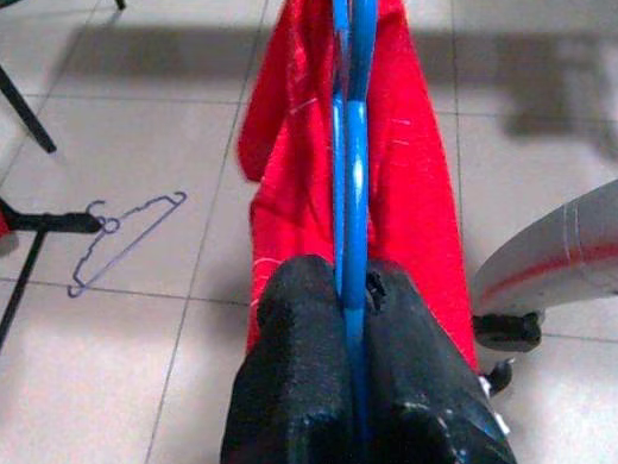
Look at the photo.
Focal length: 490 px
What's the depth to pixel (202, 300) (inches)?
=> Somewhere near 37.4 in.
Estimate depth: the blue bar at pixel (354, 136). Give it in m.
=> 0.086 m, roughly.
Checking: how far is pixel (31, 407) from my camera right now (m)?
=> Around 0.876 m.
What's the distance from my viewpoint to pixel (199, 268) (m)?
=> Approximately 0.984 m.
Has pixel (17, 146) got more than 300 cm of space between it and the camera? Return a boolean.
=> False
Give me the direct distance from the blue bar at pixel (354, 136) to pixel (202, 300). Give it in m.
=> I get 0.905 m.
